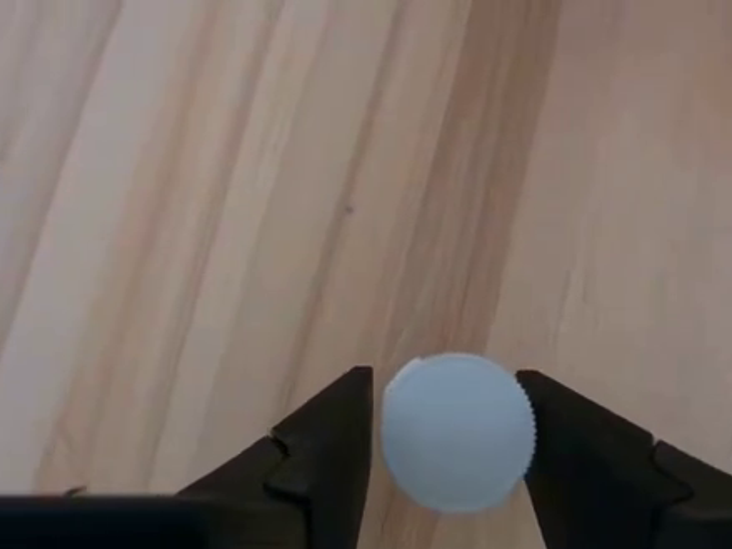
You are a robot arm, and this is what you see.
Operator: Quick one: is the white cap under 1.5 centimeters wide?
Robot: no
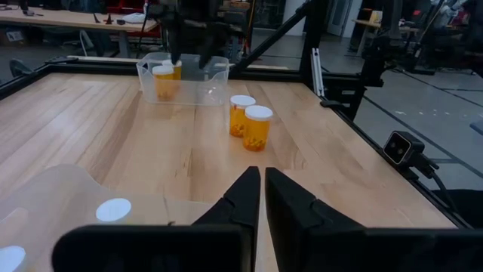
Operator: Quick one: is the small bottle at column 259, row 114 under 5.3 centimeters wide?
Robot: yes
